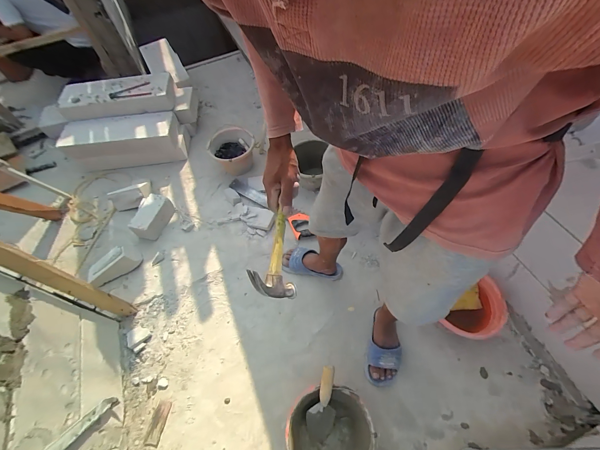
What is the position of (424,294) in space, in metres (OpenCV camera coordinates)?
(0.240, 0.135, 0.539)

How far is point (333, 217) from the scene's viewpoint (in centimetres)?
67.0

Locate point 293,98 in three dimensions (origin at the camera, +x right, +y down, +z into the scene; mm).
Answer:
(-6, -120, 264)

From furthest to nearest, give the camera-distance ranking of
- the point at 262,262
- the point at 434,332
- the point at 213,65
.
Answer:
the point at 213,65 → the point at 262,262 → the point at 434,332

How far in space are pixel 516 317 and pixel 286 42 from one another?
116.7 centimetres

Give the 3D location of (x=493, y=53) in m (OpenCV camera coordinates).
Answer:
(0.088, -0.078, 0.127)

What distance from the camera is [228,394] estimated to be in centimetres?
94.3

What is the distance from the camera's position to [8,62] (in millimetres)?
1733

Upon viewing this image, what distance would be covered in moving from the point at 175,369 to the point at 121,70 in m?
1.67

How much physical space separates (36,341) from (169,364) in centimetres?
42.3

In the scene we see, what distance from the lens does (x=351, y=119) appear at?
22.0 cm

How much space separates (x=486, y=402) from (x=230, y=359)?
85.4 cm

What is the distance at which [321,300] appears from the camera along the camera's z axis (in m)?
1.10

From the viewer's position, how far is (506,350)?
943 millimetres

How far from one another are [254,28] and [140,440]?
45.48 inches

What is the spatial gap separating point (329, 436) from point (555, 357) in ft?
2.46

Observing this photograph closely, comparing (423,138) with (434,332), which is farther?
(434,332)

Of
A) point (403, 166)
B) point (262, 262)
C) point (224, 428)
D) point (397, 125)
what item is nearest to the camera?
point (397, 125)

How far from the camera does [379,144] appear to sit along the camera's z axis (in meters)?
0.30

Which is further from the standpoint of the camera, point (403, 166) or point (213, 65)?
point (213, 65)

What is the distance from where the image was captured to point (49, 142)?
154.7 cm

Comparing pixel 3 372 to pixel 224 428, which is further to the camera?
pixel 224 428

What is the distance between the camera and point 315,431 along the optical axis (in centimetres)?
82.3
